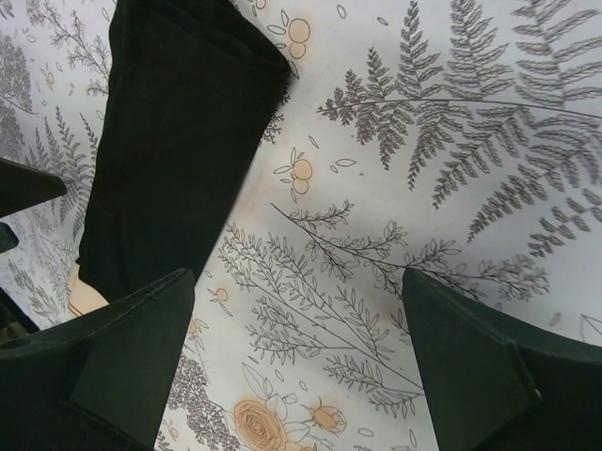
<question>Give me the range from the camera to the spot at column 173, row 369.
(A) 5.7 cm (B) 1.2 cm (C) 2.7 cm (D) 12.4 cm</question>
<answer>D</answer>
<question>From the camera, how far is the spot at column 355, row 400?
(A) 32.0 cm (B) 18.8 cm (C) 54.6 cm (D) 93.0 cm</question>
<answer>B</answer>
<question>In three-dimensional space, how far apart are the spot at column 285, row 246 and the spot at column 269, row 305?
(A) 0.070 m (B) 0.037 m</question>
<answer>B</answer>
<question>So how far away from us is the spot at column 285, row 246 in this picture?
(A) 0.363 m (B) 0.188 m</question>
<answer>B</answer>
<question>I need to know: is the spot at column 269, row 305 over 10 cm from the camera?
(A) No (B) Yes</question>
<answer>B</answer>
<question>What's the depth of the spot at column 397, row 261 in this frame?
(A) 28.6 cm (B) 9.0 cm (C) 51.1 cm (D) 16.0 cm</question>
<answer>D</answer>
